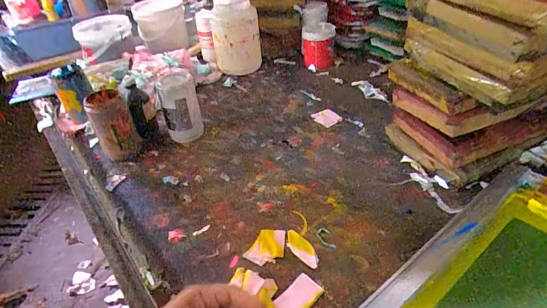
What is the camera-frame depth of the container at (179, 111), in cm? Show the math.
Edge pixels: (171, 72), (191, 141)
Actual size across the view ~ 19.4 cm
Size in pixels = sqrt((191 - 171)**2 + (141 - 72)**2) = 72 px
Focal length ~ 360 px
Distance = focal length * actual size / size in pixels = 360 * 19.4 / 72 = 97.0 cm
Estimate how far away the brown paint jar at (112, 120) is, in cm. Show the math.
Edge pixels: (98, 90), (128, 158)
Actual size across the view ~ 18.8 cm
Size in pixels = sqrt((128 - 98)**2 + (158 - 90)**2) = 74 px
Distance = focal length * actual size / size in pixels = 360 * 18.8 / 74 = 91.5 cm
